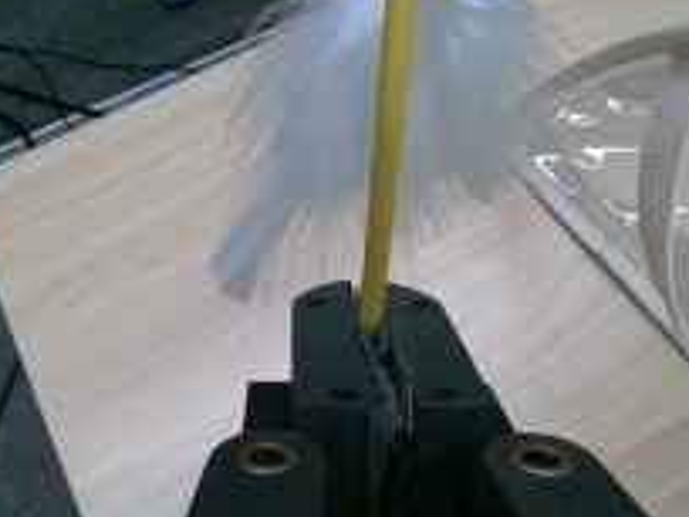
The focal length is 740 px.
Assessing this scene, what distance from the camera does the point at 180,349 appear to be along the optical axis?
1.200 ft

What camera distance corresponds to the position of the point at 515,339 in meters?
0.363

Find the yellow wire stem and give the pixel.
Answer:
(386, 106)

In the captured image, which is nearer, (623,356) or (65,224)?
(623,356)

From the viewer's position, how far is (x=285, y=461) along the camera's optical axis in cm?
7.3

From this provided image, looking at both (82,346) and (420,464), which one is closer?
(420,464)

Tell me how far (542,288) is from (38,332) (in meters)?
0.261

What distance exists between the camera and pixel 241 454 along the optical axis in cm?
7.3

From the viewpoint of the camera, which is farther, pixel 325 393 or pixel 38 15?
pixel 38 15

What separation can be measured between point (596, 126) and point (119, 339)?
28.5 cm

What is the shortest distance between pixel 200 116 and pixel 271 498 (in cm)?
40.2

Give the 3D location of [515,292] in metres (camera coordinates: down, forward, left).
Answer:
(0.018, 0.376, -0.085)

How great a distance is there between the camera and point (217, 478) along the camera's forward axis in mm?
69

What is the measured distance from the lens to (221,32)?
4.545ft

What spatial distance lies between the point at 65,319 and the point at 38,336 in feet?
0.053

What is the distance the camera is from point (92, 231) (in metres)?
0.405

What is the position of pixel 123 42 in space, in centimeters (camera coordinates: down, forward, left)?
(-40.6, 138.5, 41.9)

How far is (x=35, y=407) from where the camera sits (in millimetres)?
1007
